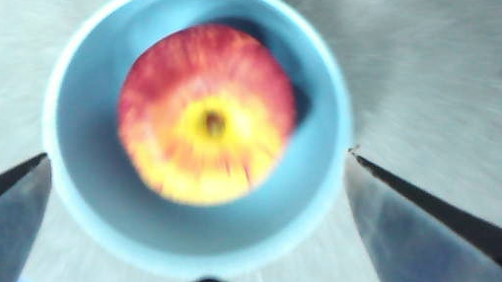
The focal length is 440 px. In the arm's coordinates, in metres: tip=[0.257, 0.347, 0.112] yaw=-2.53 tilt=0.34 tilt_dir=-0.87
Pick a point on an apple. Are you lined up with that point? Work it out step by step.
Apple: pixel (207, 105)
Spot straight below the gripper: (204, 145)
Offset right in the picture: about 0.001 m
Offset up in the picture: about 0.015 m
Picture right, in the arm's axes = (cos(yaw), sin(yaw)) = (cos(-2.53), sin(-2.53)) = (-0.819, -0.574)
Picture up, in the arm's axes = (-sin(yaw), cos(yaw)) = (0.574, -0.819)
Move = offset right * picture right + offset up * picture up = 0.001 * (-0.819, -0.574) + 0.015 * (0.574, -0.819) = (0.008, -0.013) m
Target = tip + move = (0.257, 0.347) + (0.008, -0.013) = (0.265, 0.334) m
Length of the move = sqrt(0.008^2 + (-0.013)^2) = 0.015 m
Lined up (within 0.02 m)? 0.015 < 0.02, so yes
